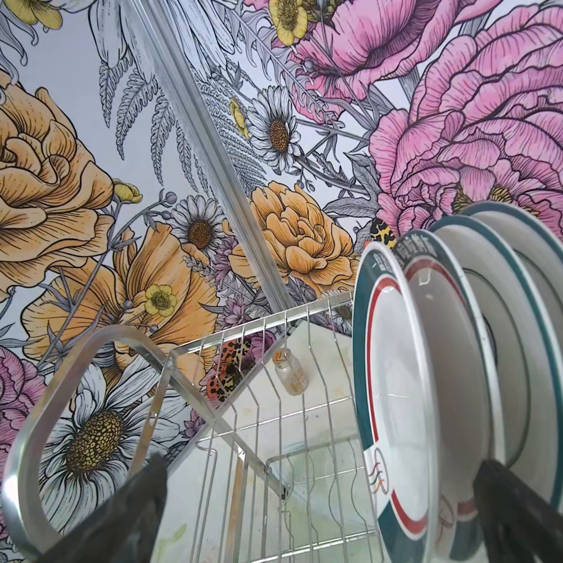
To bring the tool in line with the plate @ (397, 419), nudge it right.
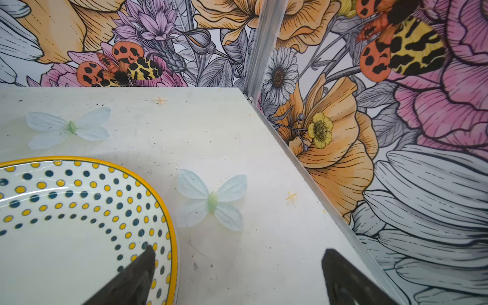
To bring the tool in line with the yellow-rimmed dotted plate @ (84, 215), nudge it left.
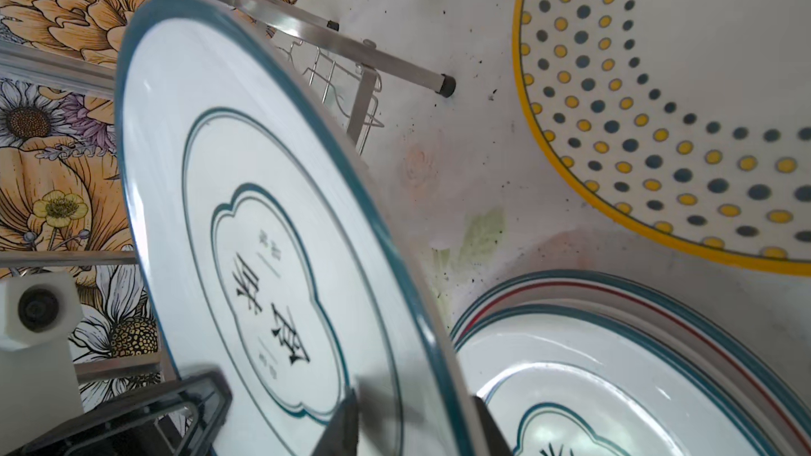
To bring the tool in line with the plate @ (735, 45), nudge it right.
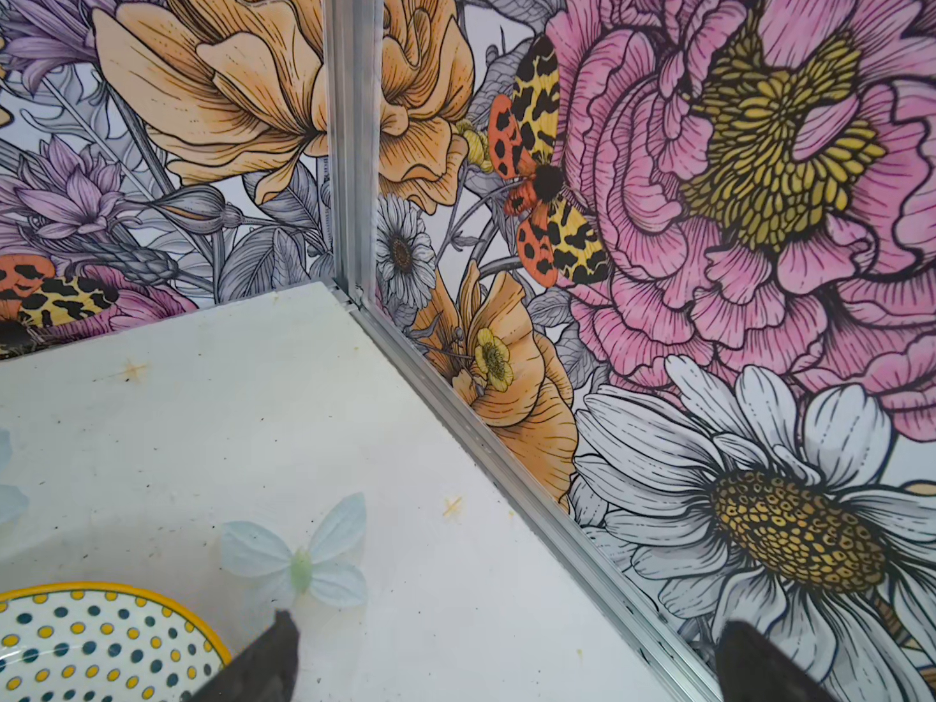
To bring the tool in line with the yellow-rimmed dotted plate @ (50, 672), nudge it left.
